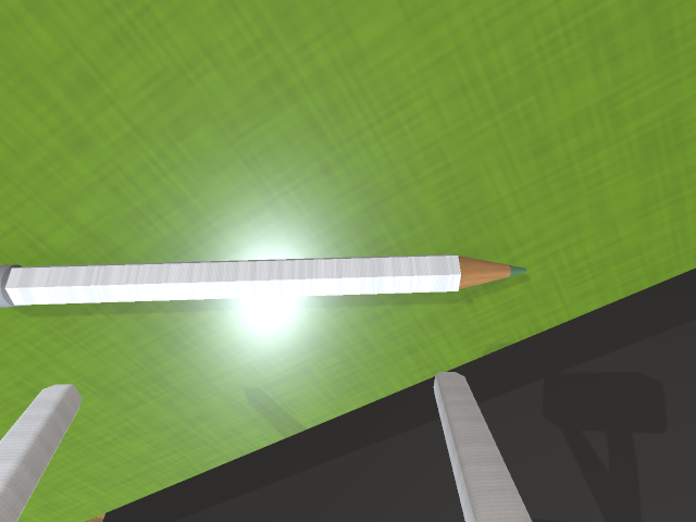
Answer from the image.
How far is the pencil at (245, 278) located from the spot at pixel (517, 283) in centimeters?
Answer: 7.6
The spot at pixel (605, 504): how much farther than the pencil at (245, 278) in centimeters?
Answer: 19.6
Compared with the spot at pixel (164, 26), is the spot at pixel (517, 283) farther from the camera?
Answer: yes
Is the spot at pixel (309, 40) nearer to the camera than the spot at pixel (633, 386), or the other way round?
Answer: spot at pixel (309, 40)
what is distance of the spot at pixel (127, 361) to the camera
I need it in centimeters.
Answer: 13.7
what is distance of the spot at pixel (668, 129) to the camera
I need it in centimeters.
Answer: 10.3
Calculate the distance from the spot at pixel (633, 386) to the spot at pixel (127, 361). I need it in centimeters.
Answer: 37.2
